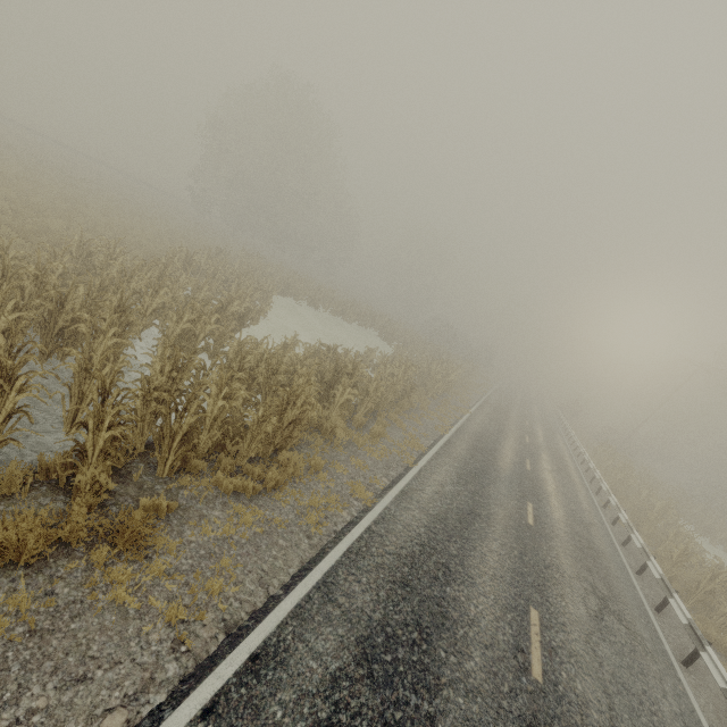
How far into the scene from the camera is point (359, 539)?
6.91 m

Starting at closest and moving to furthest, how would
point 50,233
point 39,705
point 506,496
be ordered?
point 39,705
point 506,496
point 50,233

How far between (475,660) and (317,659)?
8.76ft

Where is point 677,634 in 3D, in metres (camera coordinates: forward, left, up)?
(10.12, -8.75, -7.55)

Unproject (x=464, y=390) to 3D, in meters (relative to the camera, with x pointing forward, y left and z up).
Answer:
(28.33, -7.83, -2.08)

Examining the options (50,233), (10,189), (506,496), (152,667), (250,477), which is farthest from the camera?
(10,189)

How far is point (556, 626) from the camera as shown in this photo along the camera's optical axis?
23.9 feet

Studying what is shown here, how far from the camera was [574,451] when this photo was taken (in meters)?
28.7

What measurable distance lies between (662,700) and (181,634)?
8971mm

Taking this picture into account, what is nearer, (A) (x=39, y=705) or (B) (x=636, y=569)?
(A) (x=39, y=705)

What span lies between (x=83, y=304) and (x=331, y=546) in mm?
7307

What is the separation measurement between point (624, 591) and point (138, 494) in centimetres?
1276

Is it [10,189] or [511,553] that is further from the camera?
[10,189]

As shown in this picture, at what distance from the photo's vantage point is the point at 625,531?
16.5m

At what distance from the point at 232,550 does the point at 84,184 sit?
101 ft

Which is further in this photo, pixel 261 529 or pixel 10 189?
pixel 10 189

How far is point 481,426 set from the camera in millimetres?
19797

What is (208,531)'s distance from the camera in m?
5.51

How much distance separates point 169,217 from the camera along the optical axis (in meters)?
31.9

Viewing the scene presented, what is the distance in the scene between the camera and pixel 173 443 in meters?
6.02

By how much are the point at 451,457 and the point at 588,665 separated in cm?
695
